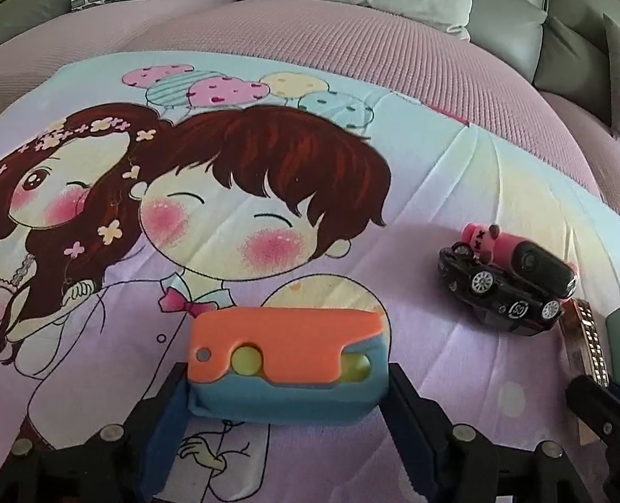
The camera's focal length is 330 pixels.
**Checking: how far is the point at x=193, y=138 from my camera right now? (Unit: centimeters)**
18.8 centimetres

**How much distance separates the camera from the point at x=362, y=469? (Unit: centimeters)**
10.1 centimetres

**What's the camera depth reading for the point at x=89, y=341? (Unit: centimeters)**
11.0 centimetres

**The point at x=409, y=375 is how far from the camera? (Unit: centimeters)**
12.5 centimetres

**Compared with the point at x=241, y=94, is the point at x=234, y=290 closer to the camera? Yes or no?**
yes

